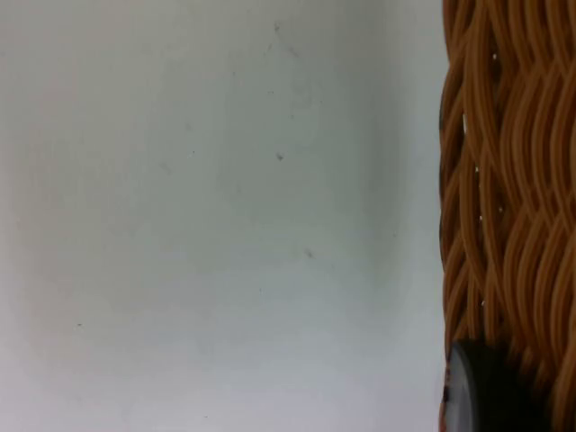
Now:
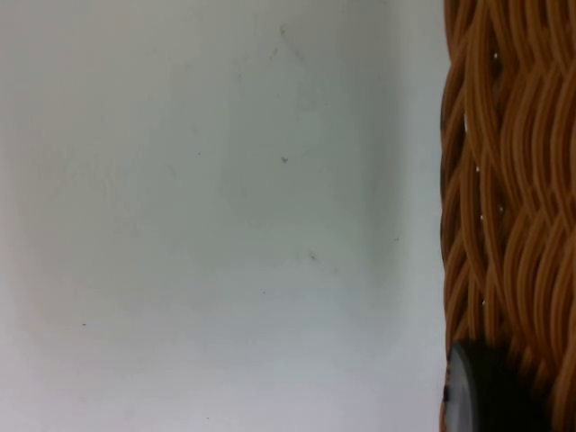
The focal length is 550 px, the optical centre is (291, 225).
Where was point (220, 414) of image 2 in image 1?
[218, 415]
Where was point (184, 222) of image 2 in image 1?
[180, 221]
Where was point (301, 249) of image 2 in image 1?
[297, 248]
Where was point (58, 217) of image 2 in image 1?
[52, 217]
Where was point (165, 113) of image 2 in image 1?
[159, 111]
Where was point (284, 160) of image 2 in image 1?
[280, 158]
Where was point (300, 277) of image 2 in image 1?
[297, 276]
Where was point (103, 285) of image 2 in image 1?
[97, 286]
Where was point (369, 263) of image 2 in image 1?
[367, 261]
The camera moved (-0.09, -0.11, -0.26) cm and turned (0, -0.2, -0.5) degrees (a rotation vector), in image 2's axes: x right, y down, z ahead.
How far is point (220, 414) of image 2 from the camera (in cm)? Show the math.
In image 1: (218, 415)
Lens distortion: small
Corrected for the turn = (218, 415) rotated by (0, 0.2, 0.5) degrees = (218, 414)
Shift in x = 218 - 220 = -2 px, too small to triangulate
Depth ≈ 29.8 cm
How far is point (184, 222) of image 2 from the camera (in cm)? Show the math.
In image 1: (180, 221)
Lens distortion: small
Corrected for the turn = (180, 221) rotated by (0, 0.2, 0.5) degrees = (182, 220)
Shift in x = 182 - 184 = -2 px, too small to triangulate
Depth ≈ 28.6 cm
